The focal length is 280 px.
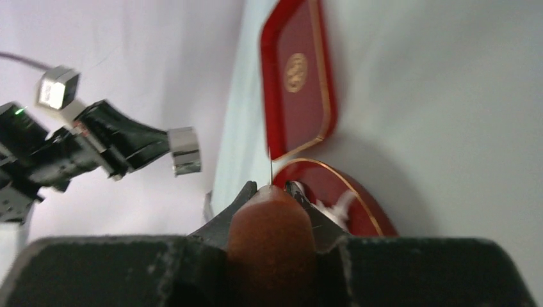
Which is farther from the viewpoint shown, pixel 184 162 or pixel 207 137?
pixel 207 137

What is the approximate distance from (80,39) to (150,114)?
220 millimetres

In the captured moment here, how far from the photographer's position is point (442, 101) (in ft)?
0.664

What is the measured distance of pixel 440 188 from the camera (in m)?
0.202

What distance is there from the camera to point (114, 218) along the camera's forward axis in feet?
2.855

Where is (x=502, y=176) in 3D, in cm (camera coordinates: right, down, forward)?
(14.0, 1.3, 16.7)

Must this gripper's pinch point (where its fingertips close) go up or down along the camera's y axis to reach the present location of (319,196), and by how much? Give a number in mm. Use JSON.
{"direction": "down", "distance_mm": 34}

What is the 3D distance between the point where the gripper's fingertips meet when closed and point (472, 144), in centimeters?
13.9

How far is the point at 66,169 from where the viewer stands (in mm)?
378

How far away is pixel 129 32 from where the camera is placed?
2.007 feet

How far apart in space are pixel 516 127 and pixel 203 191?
876 mm

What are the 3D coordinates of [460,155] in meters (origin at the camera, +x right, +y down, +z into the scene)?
(0.130, 0.001, 0.190)

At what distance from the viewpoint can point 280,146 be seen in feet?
1.433

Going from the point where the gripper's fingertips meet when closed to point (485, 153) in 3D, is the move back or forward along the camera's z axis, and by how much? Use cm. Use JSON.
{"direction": "forward", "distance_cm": 2.6}

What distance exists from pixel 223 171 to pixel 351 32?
1.764ft

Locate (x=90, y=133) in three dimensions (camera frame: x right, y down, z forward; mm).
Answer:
(-234, -27, 348)

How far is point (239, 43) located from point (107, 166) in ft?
1.394

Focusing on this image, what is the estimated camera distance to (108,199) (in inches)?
32.52

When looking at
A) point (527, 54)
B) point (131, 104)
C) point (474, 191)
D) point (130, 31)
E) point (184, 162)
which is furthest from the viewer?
point (131, 104)

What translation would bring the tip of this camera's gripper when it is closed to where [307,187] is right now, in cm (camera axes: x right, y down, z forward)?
(4.5, 2.6, 21.2)

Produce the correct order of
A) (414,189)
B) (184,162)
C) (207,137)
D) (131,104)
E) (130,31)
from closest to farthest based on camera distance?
1. (414,189)
2. (184,162)
3. (130,31)
4. (131,104)
5. (207,137)

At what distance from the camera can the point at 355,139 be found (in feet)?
0.939

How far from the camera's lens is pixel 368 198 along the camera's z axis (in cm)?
25.2

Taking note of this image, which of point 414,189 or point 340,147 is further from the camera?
point 340,147

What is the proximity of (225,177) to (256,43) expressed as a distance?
1.165 feet

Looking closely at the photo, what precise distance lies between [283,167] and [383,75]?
6.83 inches
